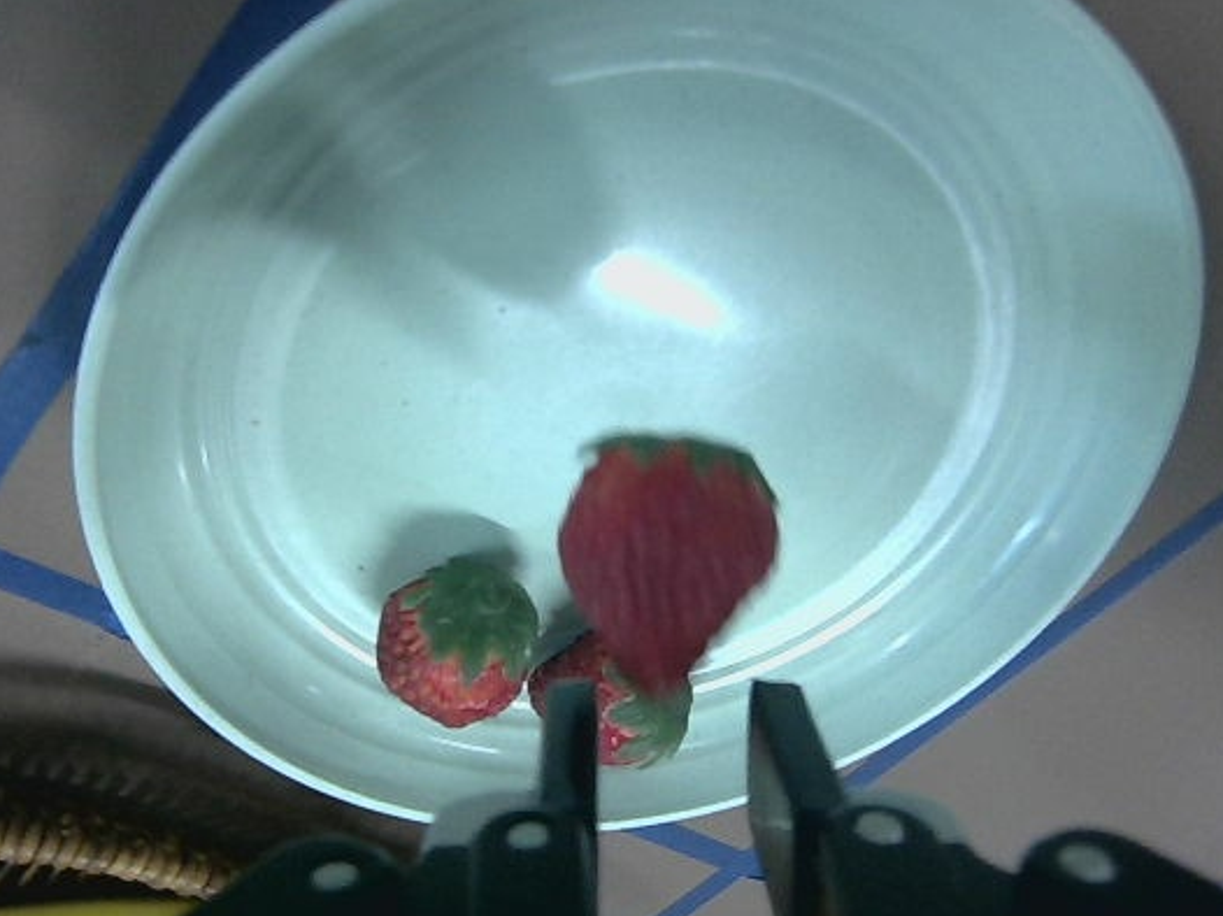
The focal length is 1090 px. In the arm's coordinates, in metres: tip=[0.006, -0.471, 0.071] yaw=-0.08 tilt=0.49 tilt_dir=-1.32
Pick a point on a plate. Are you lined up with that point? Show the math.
Plate: at (812, 191)
Going straight down, the gripper lands at: (611, 491)
Offset right in the image ≈ 0.037 m
Offset up in the image ≈ 0.052 m
Image right, in the arm's axes = (cos(yaw), sin(yaw)) = (cos(-0.08), sin(-0.08)) = (0.997, -0.080)
Image up, in the arm's axes = (-sin(yaw), cos(yaw)) = (0.080, 0.997)
Move = offset right × image right + offset up × image up = 0.037 × (0.997, -0.080) + 0.052 × (0.080, 0.997) = (0.041, 0.049) m
Goal = tip + move = (0.006, -0.471) + (0.041, 0.049) = (0.047, -0.422) m
Distance to move = √(0.041² + 0.049²) = 0.064 m
Lined up (within 0.02 m)? 0.064 ≥ 0.02, so no
